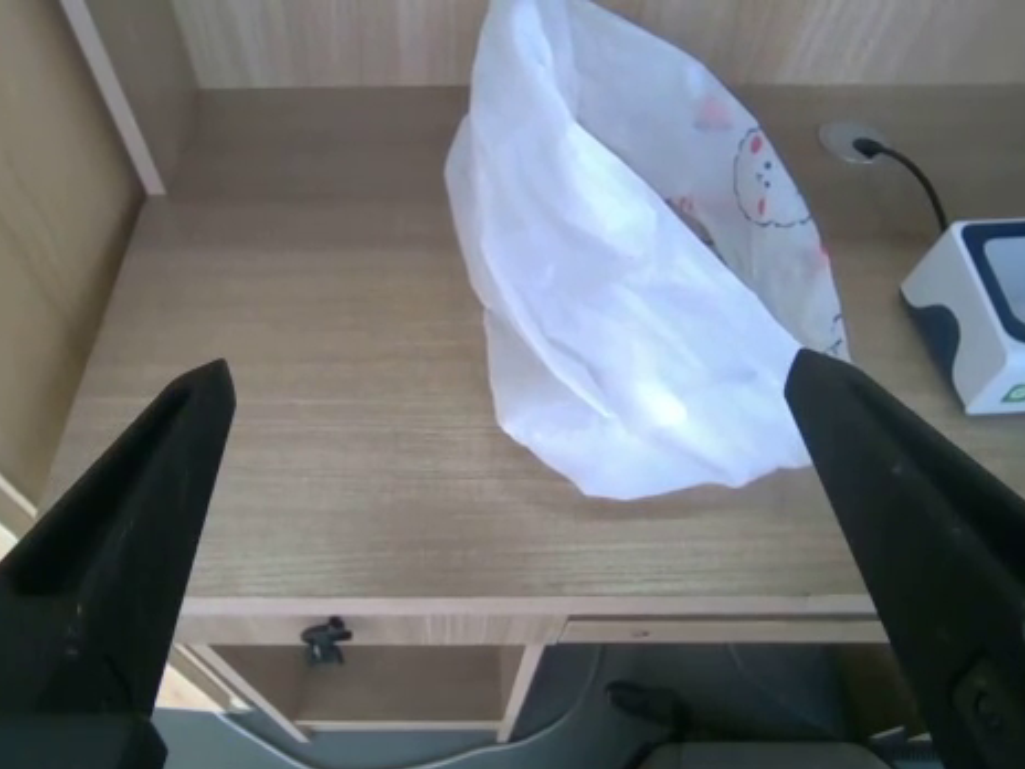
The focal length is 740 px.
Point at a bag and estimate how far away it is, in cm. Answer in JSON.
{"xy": [648, 334], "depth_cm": 38.3}
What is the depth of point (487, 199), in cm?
42.8
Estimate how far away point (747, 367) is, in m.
0.384
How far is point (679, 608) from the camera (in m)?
0.406
